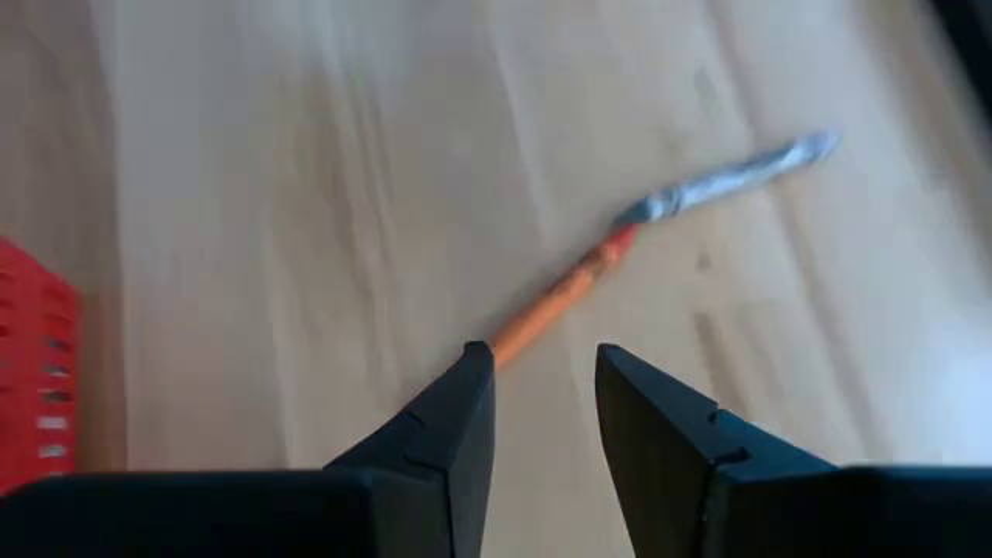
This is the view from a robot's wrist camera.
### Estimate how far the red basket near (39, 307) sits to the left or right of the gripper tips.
left by 5.3 in

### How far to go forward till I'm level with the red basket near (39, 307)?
1.0 in

